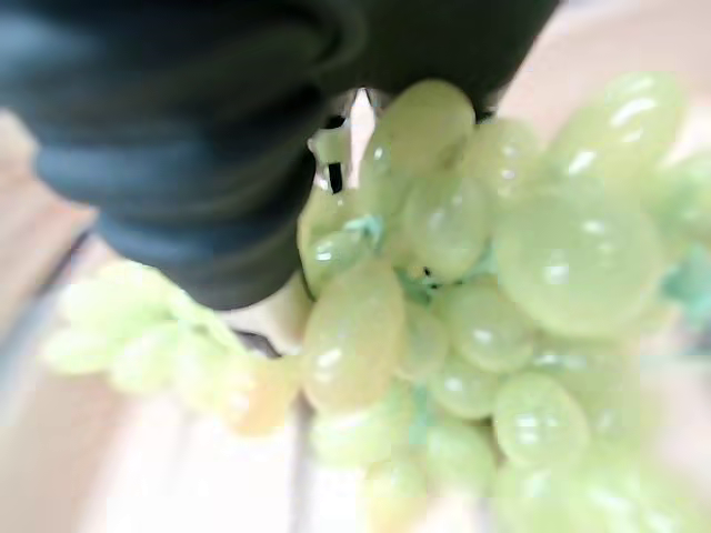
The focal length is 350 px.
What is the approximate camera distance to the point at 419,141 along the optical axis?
0.086 metres

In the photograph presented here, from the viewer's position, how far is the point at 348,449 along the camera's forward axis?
0.117m

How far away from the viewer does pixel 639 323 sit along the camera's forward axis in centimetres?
11.1

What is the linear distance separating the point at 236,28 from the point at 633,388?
14.4cm

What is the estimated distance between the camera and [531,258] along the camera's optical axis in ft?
0.249

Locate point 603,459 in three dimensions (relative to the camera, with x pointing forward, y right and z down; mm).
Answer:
(97, 74, 49)

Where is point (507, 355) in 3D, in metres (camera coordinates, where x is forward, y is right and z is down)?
(0.096, 0.046, 0.020)

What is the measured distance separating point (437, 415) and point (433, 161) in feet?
0.277

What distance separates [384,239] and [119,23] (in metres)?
0.079

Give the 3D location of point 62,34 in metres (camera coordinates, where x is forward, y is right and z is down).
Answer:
(0.037, -0.029, -0.026)

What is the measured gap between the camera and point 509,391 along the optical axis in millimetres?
99

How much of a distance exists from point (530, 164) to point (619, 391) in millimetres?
78

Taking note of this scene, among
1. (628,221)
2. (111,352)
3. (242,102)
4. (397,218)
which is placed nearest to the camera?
(242,102)

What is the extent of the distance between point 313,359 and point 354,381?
10 mm

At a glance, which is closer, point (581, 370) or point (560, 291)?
point (560, 291)

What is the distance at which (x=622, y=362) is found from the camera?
0.365ft

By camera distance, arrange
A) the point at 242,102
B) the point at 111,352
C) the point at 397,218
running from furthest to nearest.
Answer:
1. the point at 111,352
2. the point at 397,218
3. the point at 242,102

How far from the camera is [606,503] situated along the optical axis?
0.089 meters

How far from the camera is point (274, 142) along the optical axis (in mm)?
51

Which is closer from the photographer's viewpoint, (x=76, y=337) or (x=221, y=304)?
(x=221, y=304)

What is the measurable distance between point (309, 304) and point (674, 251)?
0.343 feet

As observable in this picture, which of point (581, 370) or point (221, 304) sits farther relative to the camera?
point (581, 370)

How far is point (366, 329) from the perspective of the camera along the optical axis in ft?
0.256
